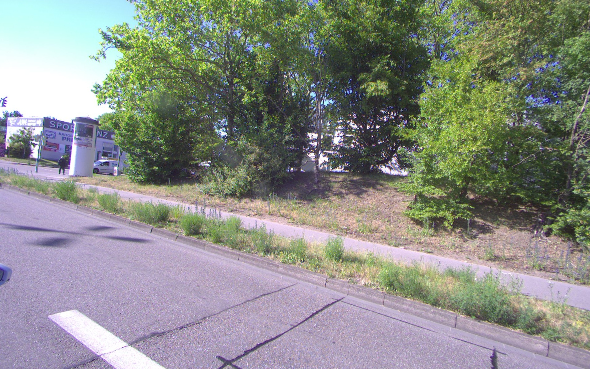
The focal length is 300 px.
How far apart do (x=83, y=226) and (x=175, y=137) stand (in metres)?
9.49

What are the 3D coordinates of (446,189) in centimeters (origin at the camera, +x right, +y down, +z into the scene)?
(546, -12, 1106)

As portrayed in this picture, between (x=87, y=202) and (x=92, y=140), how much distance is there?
1349 cm

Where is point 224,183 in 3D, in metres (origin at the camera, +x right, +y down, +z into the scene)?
(-3.42, -0.44, 14.37)

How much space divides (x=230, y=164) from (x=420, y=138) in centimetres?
842

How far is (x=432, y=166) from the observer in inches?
417

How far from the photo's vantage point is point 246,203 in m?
13.3

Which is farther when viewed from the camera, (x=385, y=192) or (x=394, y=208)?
(x=385, y=192)

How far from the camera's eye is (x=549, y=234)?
8.74m

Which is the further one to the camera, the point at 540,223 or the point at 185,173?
the point at 185,173

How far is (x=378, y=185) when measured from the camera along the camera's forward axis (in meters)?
13.6

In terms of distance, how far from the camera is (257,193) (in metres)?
14.1

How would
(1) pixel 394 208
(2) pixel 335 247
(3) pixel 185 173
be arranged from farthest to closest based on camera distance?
(3) pixel 185 173, (1) pixel 394 208, (2) pixel 335 247

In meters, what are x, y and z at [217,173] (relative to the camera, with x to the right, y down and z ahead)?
(-3.95, -0.92, 15.21)

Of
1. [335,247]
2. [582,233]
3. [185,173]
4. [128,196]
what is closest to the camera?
[335,247]

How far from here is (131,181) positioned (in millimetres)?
18265

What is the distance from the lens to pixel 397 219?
10.6 metres

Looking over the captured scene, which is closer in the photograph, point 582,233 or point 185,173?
point 582,233

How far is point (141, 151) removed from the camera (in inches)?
658

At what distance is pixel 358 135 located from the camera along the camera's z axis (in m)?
15.7

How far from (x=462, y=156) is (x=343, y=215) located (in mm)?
4373

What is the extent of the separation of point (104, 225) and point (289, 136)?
967cm

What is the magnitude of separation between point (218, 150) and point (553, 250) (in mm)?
13743
